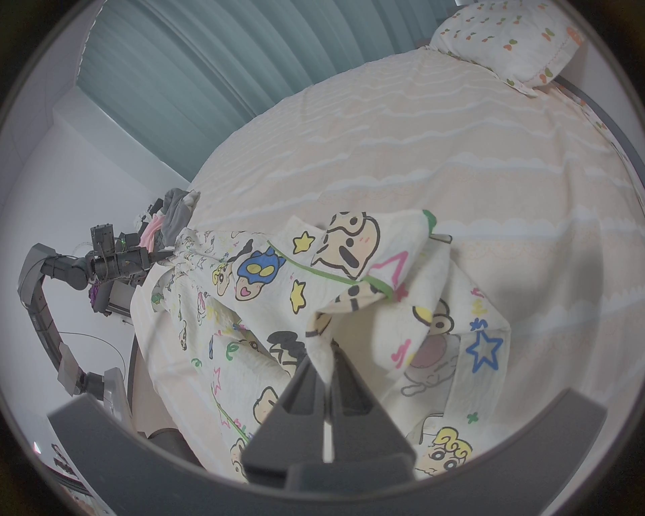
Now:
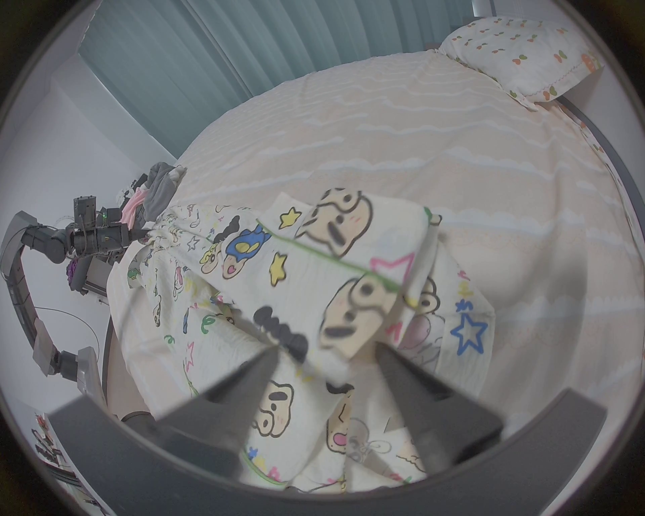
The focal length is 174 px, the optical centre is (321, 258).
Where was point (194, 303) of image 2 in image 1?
[218, 330]
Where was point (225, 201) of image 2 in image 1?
[239, 226]
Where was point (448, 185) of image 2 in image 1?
[457, 195]
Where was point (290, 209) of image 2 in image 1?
[302, 233]
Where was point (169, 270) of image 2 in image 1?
[191, 295]
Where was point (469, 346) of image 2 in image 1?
[484, 363]
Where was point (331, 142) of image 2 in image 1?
[336, 160]
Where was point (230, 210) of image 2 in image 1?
[245, 235]
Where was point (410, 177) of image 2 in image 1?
[418, 191]
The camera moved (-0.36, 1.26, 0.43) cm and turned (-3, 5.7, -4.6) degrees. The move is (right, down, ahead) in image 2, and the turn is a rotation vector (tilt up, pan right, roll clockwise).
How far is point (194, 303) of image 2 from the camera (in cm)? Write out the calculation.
Same point in image 1: (218, 330)
Lens distortion: too large to triangulate
Depth by eye ≈ 13.6 cm
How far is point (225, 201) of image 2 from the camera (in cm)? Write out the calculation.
Same point in image 1: (239, 226)
Lens distortion: too large to triangulate
Depth by eye ≈ 25.9 cm
